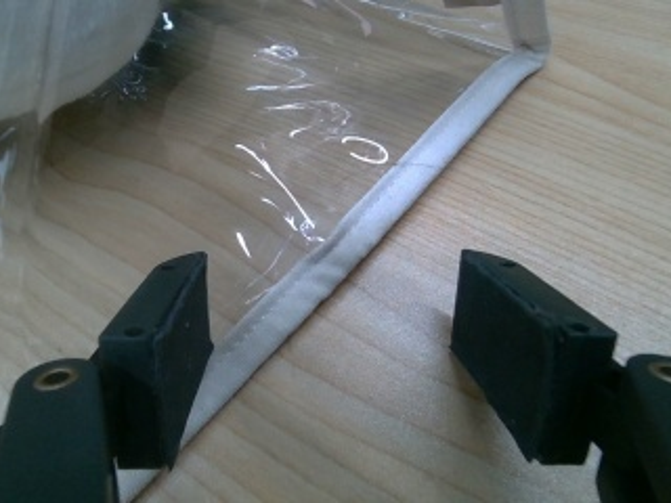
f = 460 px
> the depth at the surface at (628, 428)?
Options: 6.7 cm | 22.6 cm | 41.7 cm | 12.3 cm
6.7 cm
> Distance of the surface at (359, 422) from the lens?
Options: 110.3 cm | 52.4 cm | 11.8 cm | 24.9 cm
11.8 cm
> Depth order question: does the surface at (342, 267) come after the surface at (514, 120) going away from the camera?
Options: No | Yes
No
> Is the surface at (529, 189) farther from the camera than the surface at (254, 418)?
Options: No | Yes
Yes
> If you stretched a string from the surface at (254, 418) straight to the surface at (514, 120), how long would it be?
Options: 23.8 cm | 13.0 cm | 43.6 cm | 7.1 cm
13.0 cm
> Give me the range from the camera to the surface at (256, 283).
Options: 5.9 cm | 13.8 cm | 9.0 cm
13.8 cm
> Measure the straight-line distance from the surface at (359, 422) to the surface at (256, 283).
Options: 15.8 cm | 8.9 cm | 5.0 cm
5.0 cm
> The surface at (342, 267) to the surface at (529, 189), how far?
Options: 12.6 cm | 6.4 cm
6.4 cm
